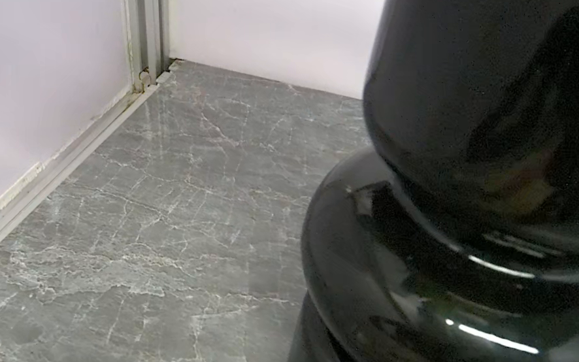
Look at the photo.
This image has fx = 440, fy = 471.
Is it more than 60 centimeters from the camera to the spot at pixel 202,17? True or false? False
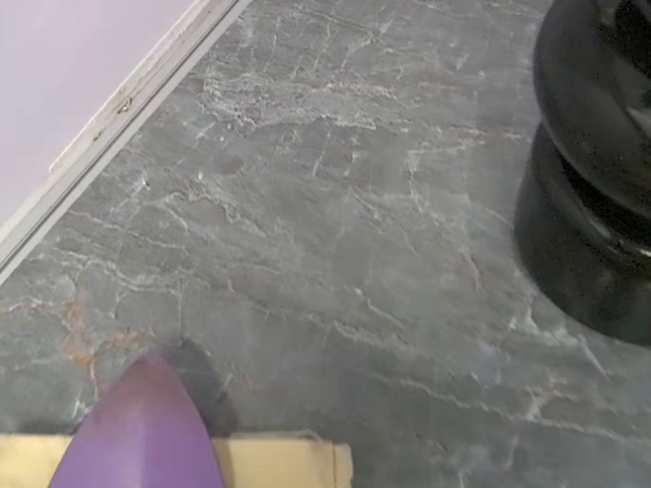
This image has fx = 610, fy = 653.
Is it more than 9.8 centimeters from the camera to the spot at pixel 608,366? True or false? True
